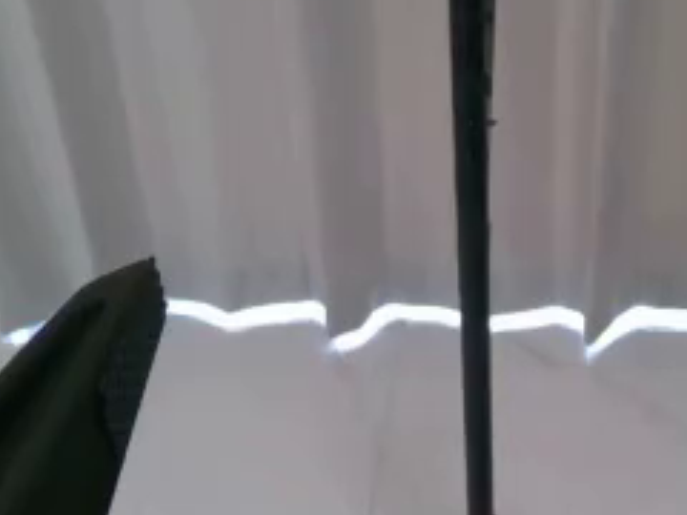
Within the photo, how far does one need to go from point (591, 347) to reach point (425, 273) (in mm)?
300

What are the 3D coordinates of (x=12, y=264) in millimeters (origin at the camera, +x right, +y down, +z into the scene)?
(-536, 15, 1591)

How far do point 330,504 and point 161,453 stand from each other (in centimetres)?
27.1

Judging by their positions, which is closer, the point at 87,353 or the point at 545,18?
the point at 87,353

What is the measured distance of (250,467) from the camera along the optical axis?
4.195 ft

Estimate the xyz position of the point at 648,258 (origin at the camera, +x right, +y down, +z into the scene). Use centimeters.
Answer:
(49.7, 0.3, 146.8)

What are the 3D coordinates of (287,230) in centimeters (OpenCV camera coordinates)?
(-8.3, -4.0, 150.9)

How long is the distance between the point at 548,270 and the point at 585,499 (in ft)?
1.442

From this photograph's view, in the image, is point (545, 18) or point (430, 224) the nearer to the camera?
point (545, 18)

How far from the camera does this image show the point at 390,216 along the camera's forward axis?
150.5 cm

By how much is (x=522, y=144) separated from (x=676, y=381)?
0.429m

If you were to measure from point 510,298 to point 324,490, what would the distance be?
487 millimetres

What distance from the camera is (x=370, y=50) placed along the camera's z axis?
136.4 cm

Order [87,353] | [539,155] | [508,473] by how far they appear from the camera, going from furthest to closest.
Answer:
[539,155] → [508,473] → [87,353]

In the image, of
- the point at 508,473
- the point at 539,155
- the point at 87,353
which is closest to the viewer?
the point at 87,353

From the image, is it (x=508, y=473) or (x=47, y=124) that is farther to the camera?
(x=47, y=124)

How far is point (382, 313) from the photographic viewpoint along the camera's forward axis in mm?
1558

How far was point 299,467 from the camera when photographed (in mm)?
1268

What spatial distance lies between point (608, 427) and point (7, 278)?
99.9 centimetres

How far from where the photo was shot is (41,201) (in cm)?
155.3

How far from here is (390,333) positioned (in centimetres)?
149.8

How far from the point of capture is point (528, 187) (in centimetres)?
143.2

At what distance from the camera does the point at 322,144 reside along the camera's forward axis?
1.407 metres
